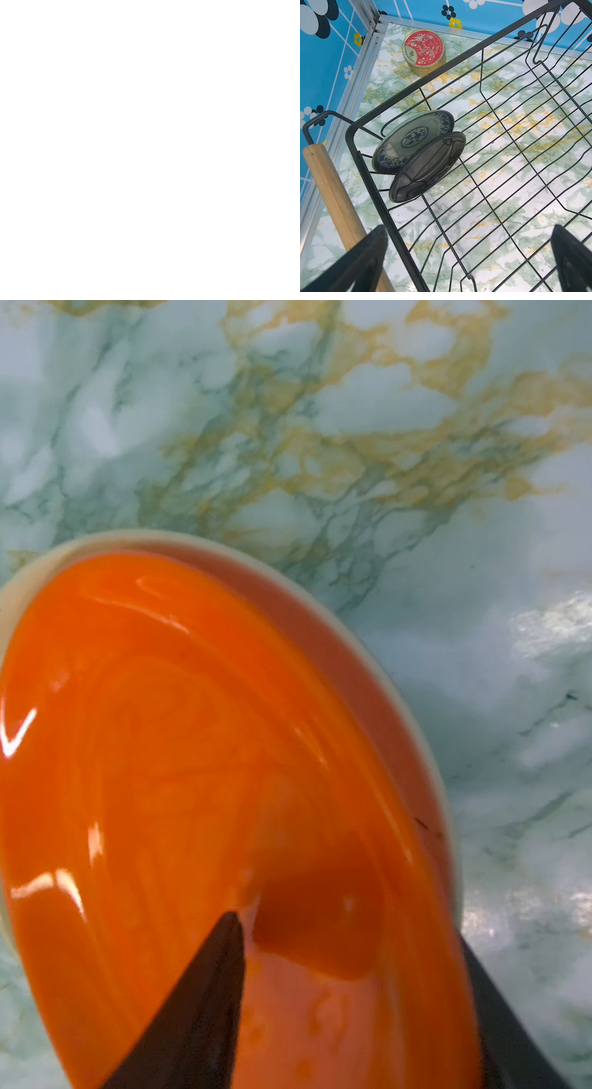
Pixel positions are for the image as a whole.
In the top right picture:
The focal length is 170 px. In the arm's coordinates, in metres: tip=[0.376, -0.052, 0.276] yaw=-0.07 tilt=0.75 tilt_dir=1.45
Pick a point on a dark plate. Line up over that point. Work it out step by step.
Dark plate: pixel (428, 166)
Where the gripper would land: (460, 201)
Gap right in the image: about -0.057 m
Gap up in the image: about 0.058 m
Image right, in the arm's axes = (cos(yaw), sin(yaw)) = (cos(-0.07), sin(-0.07)) = (0.998, -0.070)
Image up, in the arm's axes = (-sin(yaw), cos(yaw)) = (0.070, 0.998)
Move = gap right * image right + gap up * image up = -0.057 * (0.998, -0.070) + 0.058 * (0.070, 0.998) = (-0.053, 0.062) m
Target = tip + move = (0.376, -0.052) + (-0.053, 0.062) = (0.323, 0.010) m
Distance to move = sqrt((-0.053)^2 + 0.062^2) = 0.082 m
Lined up before moving (within 0.02 m)? 0.082 >= 0.02, so no
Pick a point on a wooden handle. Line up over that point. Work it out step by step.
Wooden handle: pixel (332, 192)
Where the gripper would land: (460, 201)
Gap right in the image: about -0.126 m
Gap up in the image: about 0.020 m
Image right, in the arm's axes = (cos(yaw), sin(yaw)) = (cos(-0.07), sin(-0.07)) = (0.998, -0.070)
Image up, in the arm's axes = (-sin(yaw), cos(yaw)) = (0.070, 0.998)
Move = gap right * image right + gap up * image up = -0.126 * (0.998, -0.070) + 0.020 * (0.070, 0.998) = (-0.124, 0.029) m
Target = tip + move = (0.376, -0.052) + (-0.124, 0.029) = (0.252, -0.023) m
Distance to move = sqrt((-0.124)^2 + 0.029^2) = 0.127 m
Lined up before moving (within 0.02 m)? 0.127 >= 0.02, so no
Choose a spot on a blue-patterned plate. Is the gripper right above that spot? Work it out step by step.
Blue-patterned plate: pixel (409, 140)
Where the gripper would land: (460, 201)
Gap right in the image: about -0.090 m
Gap up in the image: about 0.099 m
Image right, in the arm's axes = (cos(yaw), sin(yaw)) = (cos(-0.07), sin(-0.07)) = (0.998, -0.070)
Image up, in the arm's axes = (-sin(yaw), cos(yaw)) = (0.070, 0.998)
Move = gap right * image right + gap up * image up = -0.090 * (0.998, -0.070) + 0.099 * (0.070, 0.998) = (-0.083, 0.105) m
Target = tip + move = (0.376, -0.052) + (-0.083, 0.105) = (0.293, 0.053) m
Distance to move = sqrt((-0.083)^2 + 0.105^2) = 0.134 m
Lined up (within 0.02 m)? 0.134 >= 0.02, so no
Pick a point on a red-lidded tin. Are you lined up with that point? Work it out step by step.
Red-lidded tin: pixel (424, 50)
Where the gripper would land: (460, 201)
Gap right in the image: about -0.086 m
Gap up in the image: about 0.310 m
Image right, in the arm's axes = (cos(yaw), sin(yaw)) = (cos(-0.07), sin(-0.07)) = (0.998, -0.070)
Image up, in the arm's axes = (-sin(yaw), cos(yaw)) = (0.070, 0.998)
Move = gap right * image right + gap up * image up = -0.086 * (0.998, -0.070) + 0.310 * (0.070, 0.998) = (-0.064, 0.315) m
Target = tip + move = (0.376, -0.052) + (-0.064, 0.315) = (0.312, 0.263) m
Distance to move = sqrt((-0.064)^2 + 0.315^2) = 0.321 m
Lined up (within 0.02 m)? 0.321 >= 0.02, so no
